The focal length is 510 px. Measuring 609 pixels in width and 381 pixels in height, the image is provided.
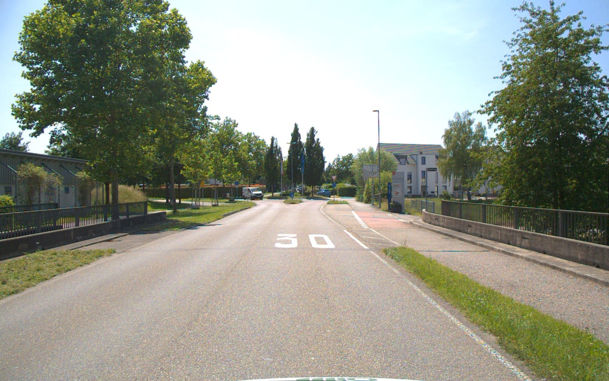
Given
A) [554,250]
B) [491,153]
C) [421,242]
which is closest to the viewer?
[554,250]

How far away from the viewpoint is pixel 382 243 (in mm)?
14575

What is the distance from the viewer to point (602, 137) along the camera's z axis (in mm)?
18539

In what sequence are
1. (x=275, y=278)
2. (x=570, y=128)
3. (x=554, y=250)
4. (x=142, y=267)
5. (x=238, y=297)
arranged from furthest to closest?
(x=570, y=128) → (x=554, y=250) → (x=142, y=267) → (x=275, y=278) → (x=238, y=297)

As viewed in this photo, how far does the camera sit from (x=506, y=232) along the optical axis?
13789 mm

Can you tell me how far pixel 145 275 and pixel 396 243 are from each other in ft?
25.0

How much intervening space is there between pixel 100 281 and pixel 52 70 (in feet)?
59.4

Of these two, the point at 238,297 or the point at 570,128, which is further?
the point at 570,128

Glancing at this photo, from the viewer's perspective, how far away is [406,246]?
13.0 metres

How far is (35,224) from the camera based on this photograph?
14716 mm

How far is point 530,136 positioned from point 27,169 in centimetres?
2863

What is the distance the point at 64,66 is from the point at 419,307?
21695 millimetres

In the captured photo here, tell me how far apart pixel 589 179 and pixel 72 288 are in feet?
67.0

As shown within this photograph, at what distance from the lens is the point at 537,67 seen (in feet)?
63.6

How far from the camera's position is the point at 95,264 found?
10921 mm

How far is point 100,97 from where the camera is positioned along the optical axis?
2357 cm

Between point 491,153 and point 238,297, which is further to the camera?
point 491,153

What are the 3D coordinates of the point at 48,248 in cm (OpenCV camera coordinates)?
(-685, 152, 1345)

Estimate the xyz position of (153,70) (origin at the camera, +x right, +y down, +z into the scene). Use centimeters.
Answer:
(-770, -549, 2521)

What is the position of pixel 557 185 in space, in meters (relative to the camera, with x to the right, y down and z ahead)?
(10.24, -0.08, 21.18)

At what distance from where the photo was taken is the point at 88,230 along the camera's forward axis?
52.5 feet

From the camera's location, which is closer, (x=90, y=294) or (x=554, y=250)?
(x=90, y=294)

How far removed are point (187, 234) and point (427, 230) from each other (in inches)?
344
